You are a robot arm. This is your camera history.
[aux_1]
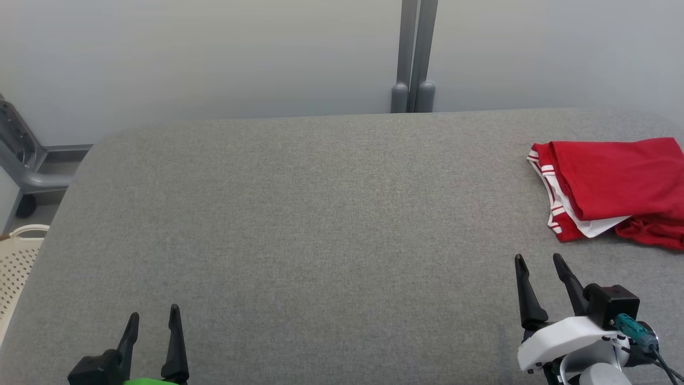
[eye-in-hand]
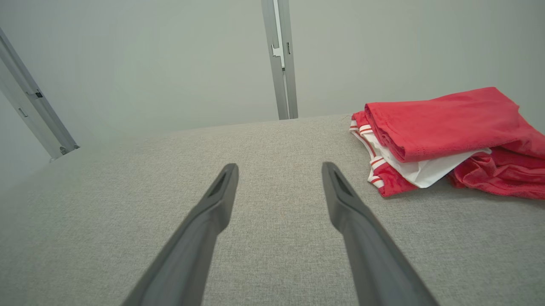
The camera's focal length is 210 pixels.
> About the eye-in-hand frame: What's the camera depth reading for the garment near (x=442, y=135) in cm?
~21.9 centimetres
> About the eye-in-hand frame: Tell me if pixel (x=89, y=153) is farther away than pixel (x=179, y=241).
yes
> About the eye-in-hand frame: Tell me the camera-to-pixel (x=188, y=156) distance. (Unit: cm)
~39.0 centimetres
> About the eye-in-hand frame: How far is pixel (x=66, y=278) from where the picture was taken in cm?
~22.2 centimetres
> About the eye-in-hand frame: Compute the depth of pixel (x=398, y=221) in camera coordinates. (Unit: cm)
~21.8 centimetres
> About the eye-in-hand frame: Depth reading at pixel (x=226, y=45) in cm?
~69.5 centimetres
